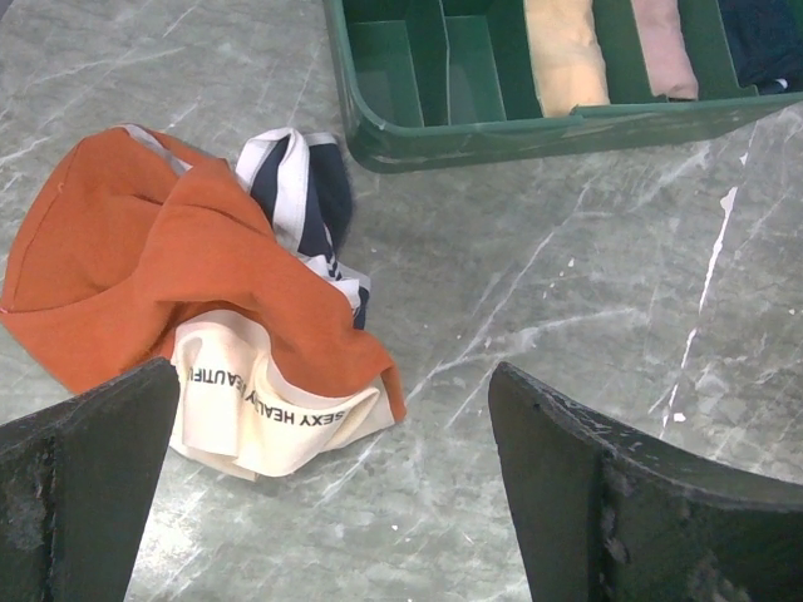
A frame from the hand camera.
[request] Assuming the camera doesn't move, which way should the orange cloth seen at [144, 250] be pushed sideways so it sits in the horizontal centre of the image?
A) left B) right
[reply] B)
[request] Relative to the orange cloth seen at [144, 250], tell me if the navy cloth seen at [769, 49] is right or left in the image.
A) left B) right
[reply] B)
[request] Which direction on screen, down or up, brings the orange cloth seen at [144, 250] to the navy cloth seen at [769, 49]?
A) up B) down
[reply] A)
[request] Will the fingertips stop short of the navy cloth seen at [769, 49] if the gripper is pushed forward 20 inches?
A) Yes B) No
[reply] B)
